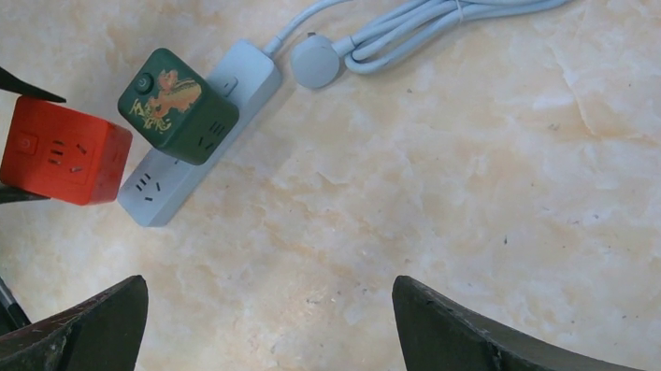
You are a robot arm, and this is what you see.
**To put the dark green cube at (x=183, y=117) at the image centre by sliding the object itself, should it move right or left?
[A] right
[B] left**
[A] right

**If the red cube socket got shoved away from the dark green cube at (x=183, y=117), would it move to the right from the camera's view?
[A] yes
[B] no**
[B] no

